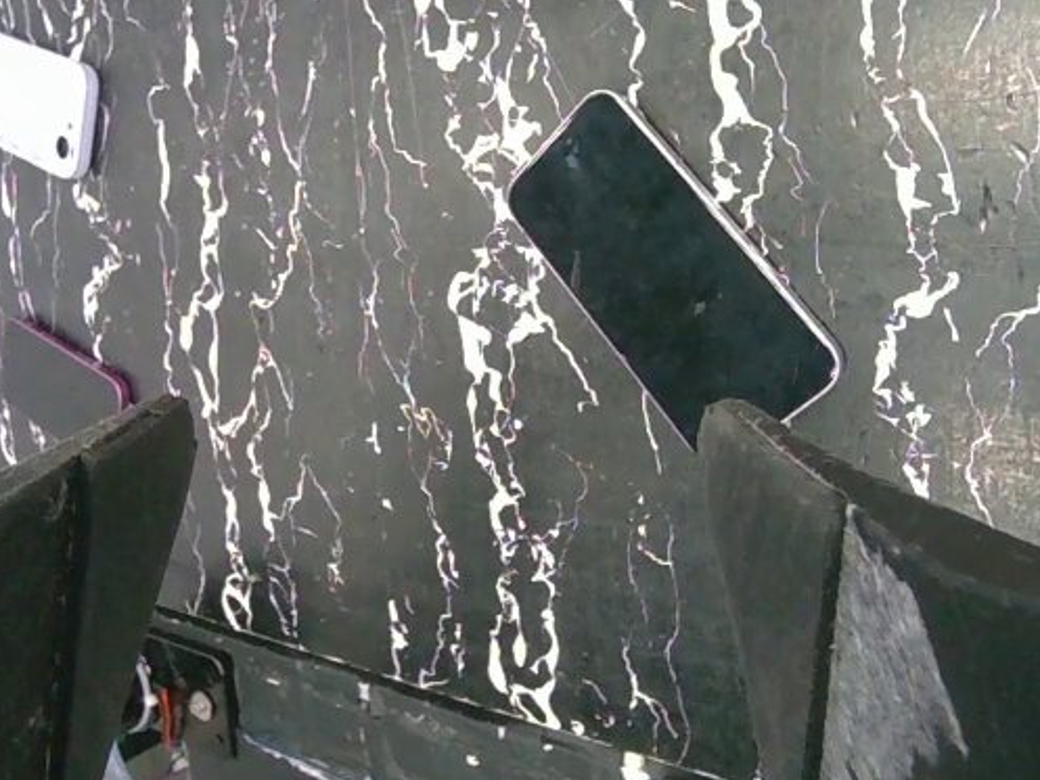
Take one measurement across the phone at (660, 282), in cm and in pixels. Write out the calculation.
True size ≈ 6.9 cm
Opposite edges: (603, 331), (733, 222)
Size in the image = sqrt((733 - 603)^2 + (331 - 222)^2) = 170 px
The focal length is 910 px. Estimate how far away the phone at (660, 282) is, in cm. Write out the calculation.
Distance = focal length * true size / size in the image = 910 * 6.9 / 170 = 36.9 cm
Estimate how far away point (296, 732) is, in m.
0.538
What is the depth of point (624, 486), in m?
0.384
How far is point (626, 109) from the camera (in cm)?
35.4
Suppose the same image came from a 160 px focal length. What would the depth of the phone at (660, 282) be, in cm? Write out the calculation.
Distance = focal length * true size / size in the image = 160 * 6.9 / 170 = 6.5 cm
